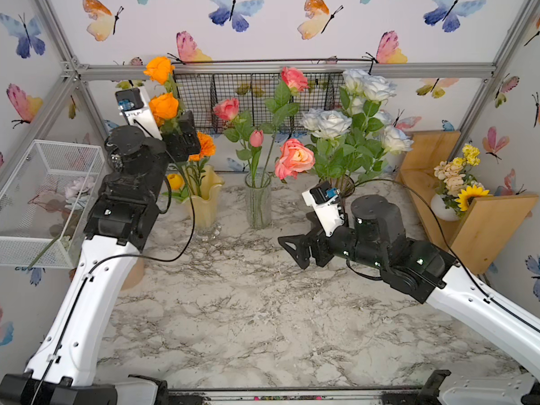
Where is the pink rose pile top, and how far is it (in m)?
(295, 157), 0.666 m
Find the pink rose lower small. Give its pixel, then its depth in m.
(256, 138), 0.873 m
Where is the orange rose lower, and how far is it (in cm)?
(160, 70), 82.8 cm
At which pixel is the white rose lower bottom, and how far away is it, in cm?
(334, 156), 83.8 cm
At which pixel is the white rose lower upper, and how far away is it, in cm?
(311, 118), 81.3 cm
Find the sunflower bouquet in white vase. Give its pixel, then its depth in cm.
(451, 179), 88.5 cm
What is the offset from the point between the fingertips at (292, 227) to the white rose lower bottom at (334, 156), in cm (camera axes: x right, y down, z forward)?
11.4, -16.8, 14.4
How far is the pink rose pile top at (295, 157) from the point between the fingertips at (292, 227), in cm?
14.2
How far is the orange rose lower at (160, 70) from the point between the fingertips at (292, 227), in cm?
50.8
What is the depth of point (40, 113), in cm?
81.7
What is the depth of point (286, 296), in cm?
93.5
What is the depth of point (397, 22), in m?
0.884
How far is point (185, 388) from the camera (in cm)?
79.4
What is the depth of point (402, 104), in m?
1.071
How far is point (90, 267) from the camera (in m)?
0.439
